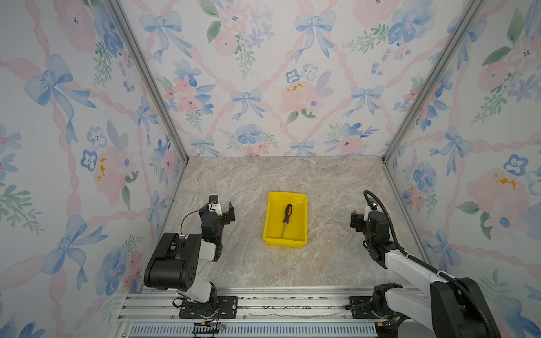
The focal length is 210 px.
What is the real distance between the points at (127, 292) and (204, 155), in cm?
73.9
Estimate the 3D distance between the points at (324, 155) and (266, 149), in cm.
34.4
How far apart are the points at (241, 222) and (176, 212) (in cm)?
32.4
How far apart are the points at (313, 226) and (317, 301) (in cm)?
30.3
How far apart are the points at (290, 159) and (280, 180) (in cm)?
16.4
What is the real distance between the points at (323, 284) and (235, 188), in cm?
60.5
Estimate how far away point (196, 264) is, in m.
0.505
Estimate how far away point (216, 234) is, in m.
0.744
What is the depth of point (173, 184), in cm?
117.0
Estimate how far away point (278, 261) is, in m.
0.863
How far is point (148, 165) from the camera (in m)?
0.914
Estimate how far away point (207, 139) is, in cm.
116.4
